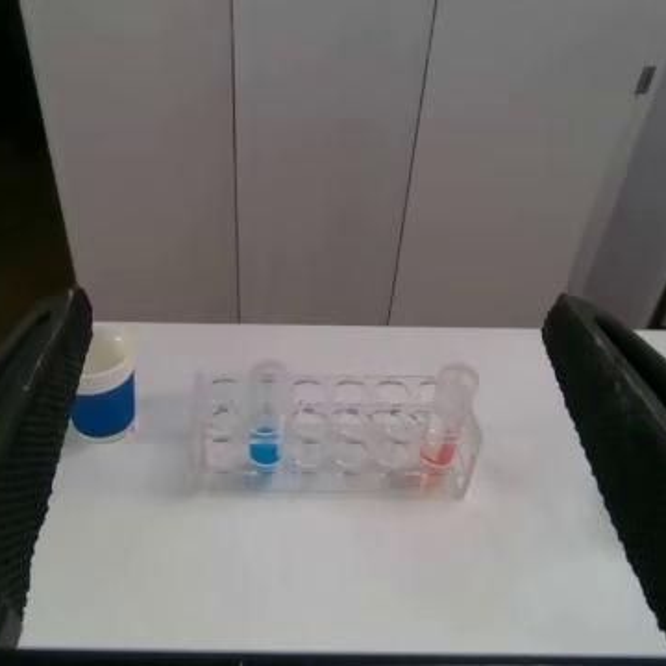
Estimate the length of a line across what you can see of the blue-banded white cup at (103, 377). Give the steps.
Real size ≈ 10.8 cm
Edges: (103, 324), (103, 441)
Apparent size = 441 − 324 = 117 px
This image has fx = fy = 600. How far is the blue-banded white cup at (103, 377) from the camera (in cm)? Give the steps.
Depth = focal length × real size ÷ apparent size = 600 × 10.8 ÷ 117 = 55.4 cm
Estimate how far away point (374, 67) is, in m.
1.210
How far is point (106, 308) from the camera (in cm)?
139.5
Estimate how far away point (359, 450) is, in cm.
49.5
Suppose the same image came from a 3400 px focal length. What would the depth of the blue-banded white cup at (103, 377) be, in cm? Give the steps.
Depth = focal length × real size ÷ apparent size = 3400 × 10.8 ÷ 117 = 313.8 cm
